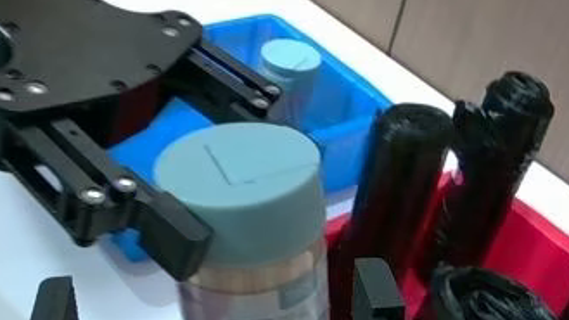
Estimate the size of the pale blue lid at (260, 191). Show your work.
Real size ≈ 3.9 cm
Edges: (181, 200), (320, 185)
Size in pixels = √((320 − 181)² + (200 − 185)²) = 140 px
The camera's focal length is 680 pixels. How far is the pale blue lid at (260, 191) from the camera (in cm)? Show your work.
Depth = focal length × real size ÷ size in pixels = 680 × 3.9 ÷ 140 = 18.9 cm
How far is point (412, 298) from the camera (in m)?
0.460
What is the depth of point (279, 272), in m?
0.190
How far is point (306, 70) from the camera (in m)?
0.537
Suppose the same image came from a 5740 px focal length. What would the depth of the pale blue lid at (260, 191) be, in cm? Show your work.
Depth = focal length × real size ÷ size in pixels = 5740 × 3.9 ÷ 140 = 159.9 cm
